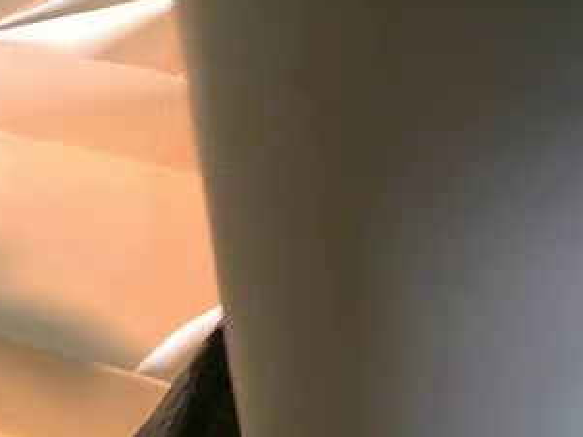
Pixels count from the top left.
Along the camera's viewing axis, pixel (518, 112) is 44 millimeters out.
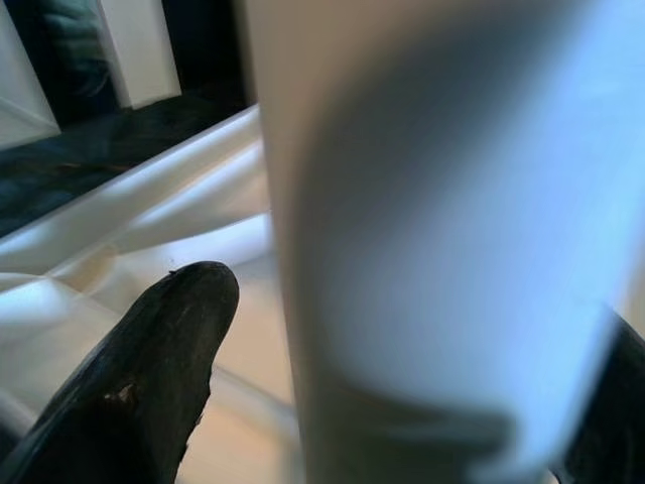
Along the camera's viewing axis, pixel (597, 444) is 58 millimeters out.
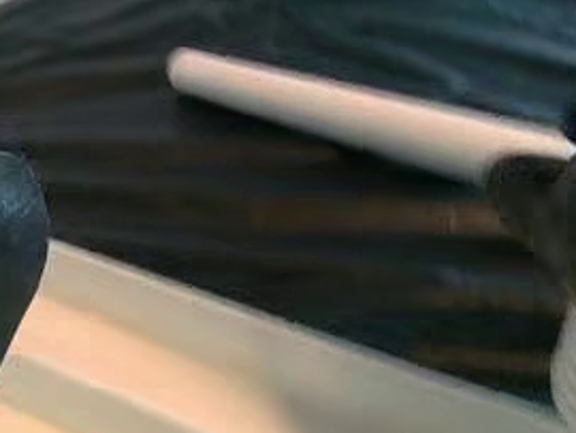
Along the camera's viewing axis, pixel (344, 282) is 392 millimeters out.
